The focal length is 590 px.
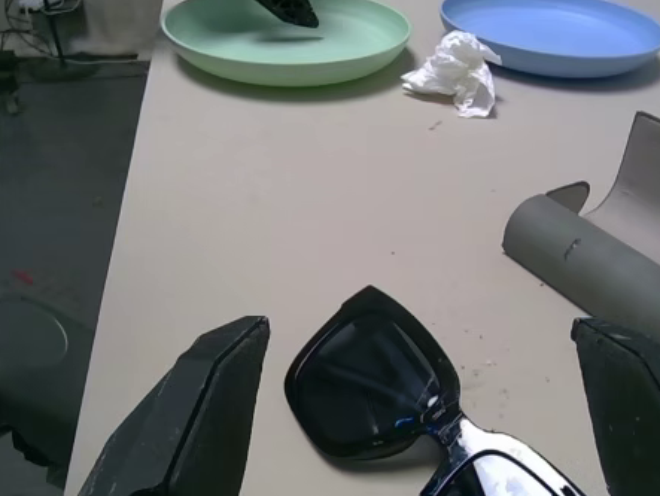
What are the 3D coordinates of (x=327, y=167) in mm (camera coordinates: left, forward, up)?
(1, 333, 44)

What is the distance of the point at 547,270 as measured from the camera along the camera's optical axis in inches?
10.08

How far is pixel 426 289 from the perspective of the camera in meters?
0.25

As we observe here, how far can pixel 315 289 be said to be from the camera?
24.9 cm

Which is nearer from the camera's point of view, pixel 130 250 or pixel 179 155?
pixel 130 250

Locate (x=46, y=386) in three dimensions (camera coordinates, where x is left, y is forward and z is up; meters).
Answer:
(0.181, 0.380, -0.089)

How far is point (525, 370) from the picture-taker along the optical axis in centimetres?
21.5

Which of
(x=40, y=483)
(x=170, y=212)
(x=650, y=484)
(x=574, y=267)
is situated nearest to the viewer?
(x=650, y=484)

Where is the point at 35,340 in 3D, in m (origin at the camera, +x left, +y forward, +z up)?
(0.191, 0.388, -0.060)

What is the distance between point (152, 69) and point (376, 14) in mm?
203

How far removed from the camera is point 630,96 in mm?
440

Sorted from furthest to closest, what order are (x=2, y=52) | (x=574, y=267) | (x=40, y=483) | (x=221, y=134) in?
1. (x=2, y=52)
2. (x=40, y=483)
3. (x=221, y=134)
4. (x=574, y=267)

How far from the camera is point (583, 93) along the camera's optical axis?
1.447ft

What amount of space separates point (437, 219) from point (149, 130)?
0.594ft

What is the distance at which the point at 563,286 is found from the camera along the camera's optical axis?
251mm

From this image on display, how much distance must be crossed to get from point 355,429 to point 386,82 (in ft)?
1.04

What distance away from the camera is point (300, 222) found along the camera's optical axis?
288 millimetres

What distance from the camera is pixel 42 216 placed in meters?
1.63

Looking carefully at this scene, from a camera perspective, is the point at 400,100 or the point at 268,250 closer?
the point at 268,250

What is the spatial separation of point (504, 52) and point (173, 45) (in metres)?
0.24

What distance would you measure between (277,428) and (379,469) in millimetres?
36

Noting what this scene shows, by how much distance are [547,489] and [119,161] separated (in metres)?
1.90

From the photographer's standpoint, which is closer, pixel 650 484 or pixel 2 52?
pixel 650 484
